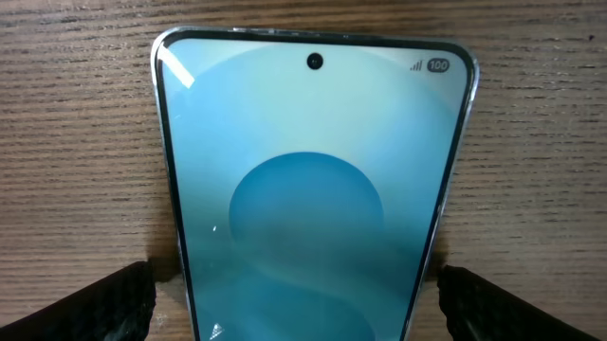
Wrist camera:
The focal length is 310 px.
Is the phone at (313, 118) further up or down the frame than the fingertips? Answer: In the frame, the phone at (313, 118) appears further up.
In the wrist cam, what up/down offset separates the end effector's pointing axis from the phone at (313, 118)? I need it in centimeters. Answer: 5.0 centimeters up in the tool frame.
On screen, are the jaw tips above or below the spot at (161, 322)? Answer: The jaw tips appear above the spot at (161, 322) in the camera image.
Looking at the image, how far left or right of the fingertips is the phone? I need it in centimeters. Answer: It's 0.3 centimeters right.
